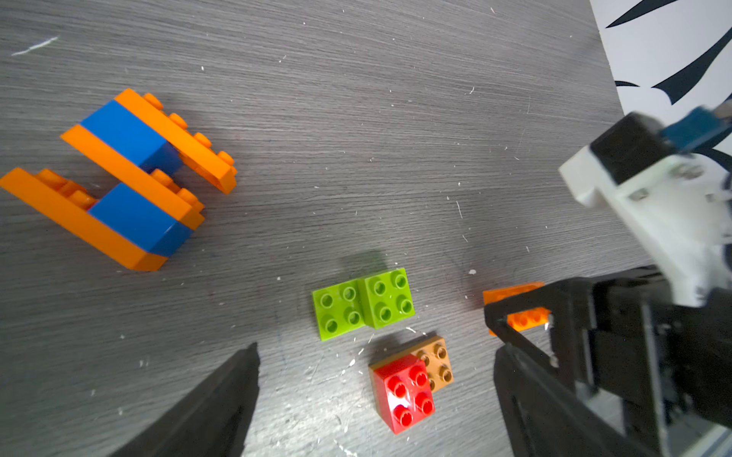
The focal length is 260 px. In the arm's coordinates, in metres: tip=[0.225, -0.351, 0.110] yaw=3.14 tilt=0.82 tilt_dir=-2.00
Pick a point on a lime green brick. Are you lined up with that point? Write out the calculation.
Lime green brick: at (336, 300)
Going straight down, the gripper lands at: (319, 333)
Gap right in the image ~ 0.011 m
Gap up in the image ~ 0.020 m
Image right, in the arm's axes = (cos(yaw), sin(yaw)) = (cos(3.14), sin(3.14)) = (-1.000, 0.002)
Image up, in the arm's axes = (-sin(yaw), cos(yaw)) = (-0.002, -1.000)
Move = gap right * image right + gap up * image up = 0.011 * (-1.000, 0.002) + 0.020 * (-0.002, -1.000) = (-0.011, -0.020) m
Goal = tip + move = (0.225, -0.351) + (-0.011, -0.020) = (0.214, -0.371) m
Length of the move = sqrt((-0.011)**2 + (-0.020)**2) = 0.023 m
Lined up (within 0.02 m)? 0.023 >= 0.02, so no
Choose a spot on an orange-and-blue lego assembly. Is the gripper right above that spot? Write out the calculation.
Orange-and-blue lego assembly: at (138, 224)
Going straight down, the gripper lands at: (319, 333)
Gap right in the image ~ -0.099 m
Gap up in the image ~ 0.056 m
Image right, in the arm's axes = (cos(yaw), sin(yaw)) = (cos(3.14), sin(3.14)) = (-1.000, 0.002)
Image up, in the arm's axes = (-sin(yaw), cos(yaw)) = (-0.002, -1.000)
Move = gap right * image right + gap up * image up = -0.099 * (-1.000, 0.002) + 0.056 * (-0.002, -1.000) = (0.099, -0.056) m
Goal = tip + move = (0.225, -0.351) + (0.099, -0.056) = (0.324, -0.407) m
Length of the move = sqrt(0.099**2 + (-0.056)**2) = 0.114 m
Lined up (within 0.02 m)? 0.114 >= 0.02, so no
